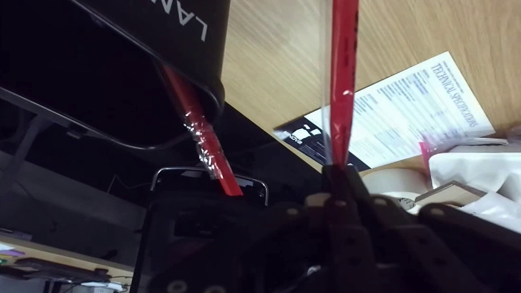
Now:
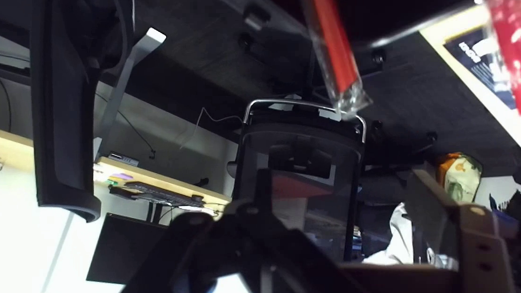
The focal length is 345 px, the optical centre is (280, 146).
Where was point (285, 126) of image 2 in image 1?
[192, 192]
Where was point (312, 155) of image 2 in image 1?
[219, 220]
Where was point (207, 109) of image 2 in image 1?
[119, 176]
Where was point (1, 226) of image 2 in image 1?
out of view
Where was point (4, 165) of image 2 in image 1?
out of view
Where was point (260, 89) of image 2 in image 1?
[175, 156]
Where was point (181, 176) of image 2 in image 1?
[86, 249]
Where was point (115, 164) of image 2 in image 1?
[4, 240]
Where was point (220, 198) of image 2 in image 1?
[127, 270]
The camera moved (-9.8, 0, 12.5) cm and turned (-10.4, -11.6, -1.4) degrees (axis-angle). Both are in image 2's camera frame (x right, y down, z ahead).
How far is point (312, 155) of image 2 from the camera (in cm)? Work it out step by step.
Same point in image 1: (219, 220)
Lens distortion: small
Without the rotation = (219, 220) rotated by (10.4, 11.6, 1.4) degrees = (289, 155)
Shift in x = 289 - 312 = -23 px
Pixels from centre = 289 - 280 = 9 px
Depth = (focal length * move right - pixels from centre * move ahead) / shift = (345 * (-9.8) - 9 * 12.5) / (-23) = (-3381 - 112.5) / (-23) = -3493.5 / (-23) = 151.9 cm
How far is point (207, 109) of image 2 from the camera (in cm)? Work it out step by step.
Same point in image 1: (119, 176)
Lens distortion: small
Without the rotation = (119, 176) rotated by (10.4, 11.6, 1.4) degrees = (198, 110)
Shift in x = 198 - 207 = -9 px, too small to triangulate
Estimated depth: about 273.8 cm
